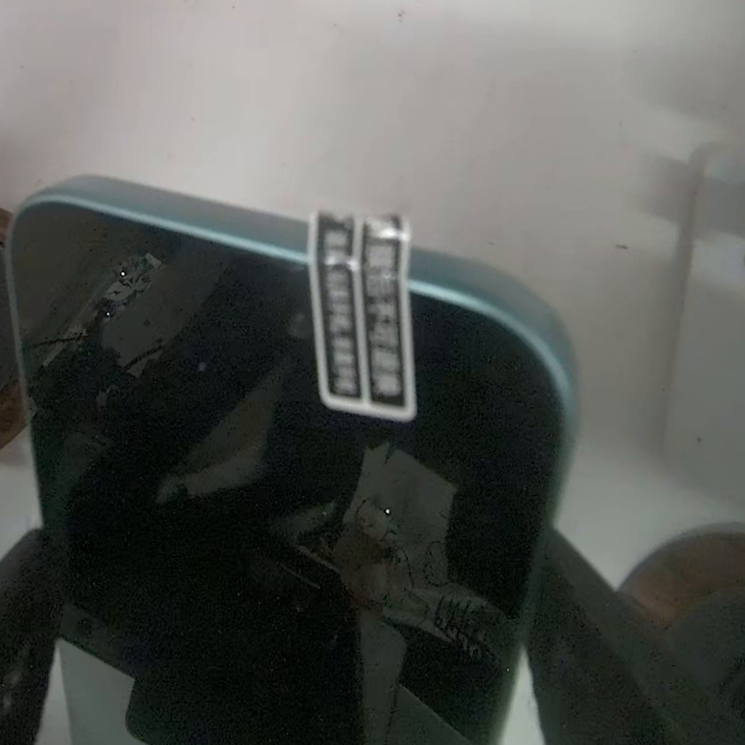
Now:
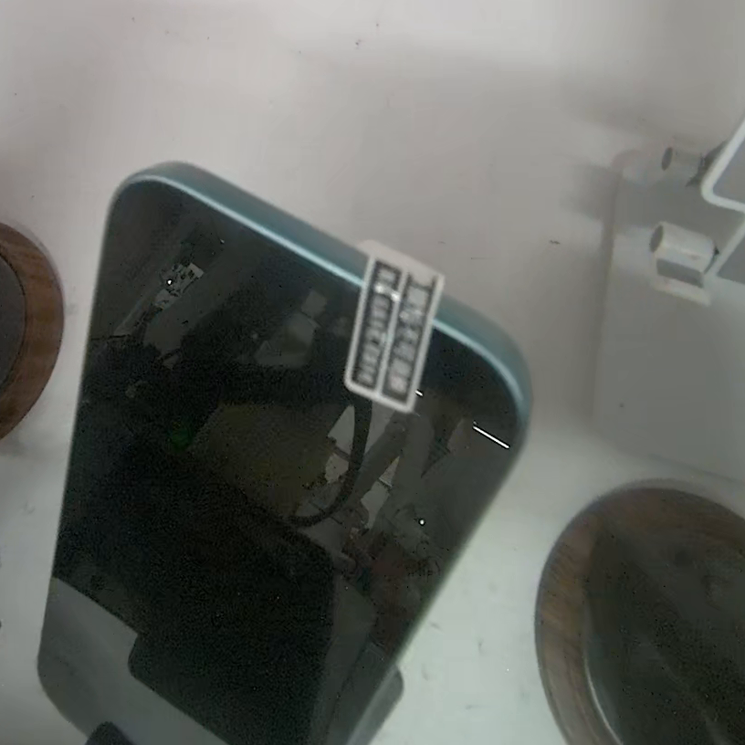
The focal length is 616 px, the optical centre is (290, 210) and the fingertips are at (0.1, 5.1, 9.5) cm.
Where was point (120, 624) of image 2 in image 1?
[114, 672]
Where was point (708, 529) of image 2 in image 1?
out of view
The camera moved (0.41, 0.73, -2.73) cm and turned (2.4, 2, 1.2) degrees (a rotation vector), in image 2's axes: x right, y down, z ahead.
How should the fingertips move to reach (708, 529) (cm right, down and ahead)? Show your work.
Match in image 1: out of view, so can't triangulate
Depth ≈ 21.0 cm
Right of the camera ≈ 14.3 cm
Down from the camera ≈ 10.2 cm
From the fingertips = (right, down, depth) - fingertips = (14.3, 10.2, 21.0) - (0.1, 5.1, 9.5) = (14.2, 5.1, 11.5) cm
Is that point where the fingertips would close? no
